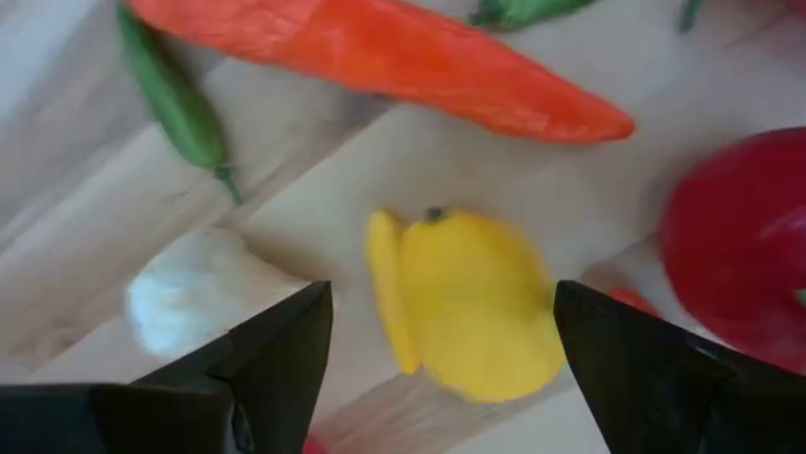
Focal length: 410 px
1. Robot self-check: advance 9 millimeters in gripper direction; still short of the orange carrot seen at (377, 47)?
Yes
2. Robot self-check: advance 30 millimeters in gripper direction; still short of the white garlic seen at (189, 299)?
No
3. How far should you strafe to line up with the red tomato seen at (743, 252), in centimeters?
Right 7 centimeters
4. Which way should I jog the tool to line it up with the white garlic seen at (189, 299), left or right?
Left
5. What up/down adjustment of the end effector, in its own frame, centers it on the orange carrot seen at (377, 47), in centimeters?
Up 6 centimeters
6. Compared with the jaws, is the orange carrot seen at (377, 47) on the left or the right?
Left
